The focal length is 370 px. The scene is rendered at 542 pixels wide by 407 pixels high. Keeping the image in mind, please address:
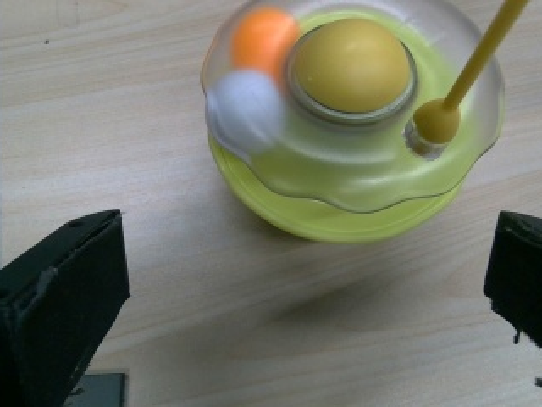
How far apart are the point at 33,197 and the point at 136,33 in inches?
3.55

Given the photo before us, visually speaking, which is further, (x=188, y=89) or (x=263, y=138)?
(x=188, y=89)

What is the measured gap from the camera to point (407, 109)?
0.097 m

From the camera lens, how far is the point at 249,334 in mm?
130

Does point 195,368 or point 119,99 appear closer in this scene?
point 195,368

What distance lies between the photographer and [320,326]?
133mm

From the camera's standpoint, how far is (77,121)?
0.512ft

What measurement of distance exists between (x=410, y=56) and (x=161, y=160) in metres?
0.101

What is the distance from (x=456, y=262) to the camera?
145 millimetres

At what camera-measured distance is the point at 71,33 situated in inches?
6.79

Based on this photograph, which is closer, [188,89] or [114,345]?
[114,345]

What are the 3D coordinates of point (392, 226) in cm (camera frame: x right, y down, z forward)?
(3.3, 0.6, 10.1)

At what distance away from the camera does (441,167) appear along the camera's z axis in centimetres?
9.1

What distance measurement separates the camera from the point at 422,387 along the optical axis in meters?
0.128

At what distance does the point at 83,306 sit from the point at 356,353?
0.310 feet

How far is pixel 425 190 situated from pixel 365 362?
0.233ft

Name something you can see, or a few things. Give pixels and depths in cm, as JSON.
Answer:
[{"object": "toy", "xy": [354, 119], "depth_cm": 9.5}, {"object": "white ball", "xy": [248, 105], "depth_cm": 10.0}, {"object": "orange ball", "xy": [265, 38], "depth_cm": 10.7}, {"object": "yellow knob", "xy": [353, 63], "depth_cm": 9.4}, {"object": "yellow wand", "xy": [478, 58], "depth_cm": 6.6}]

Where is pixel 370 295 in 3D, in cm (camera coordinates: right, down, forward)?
(3.7, 3.5, 13.8)
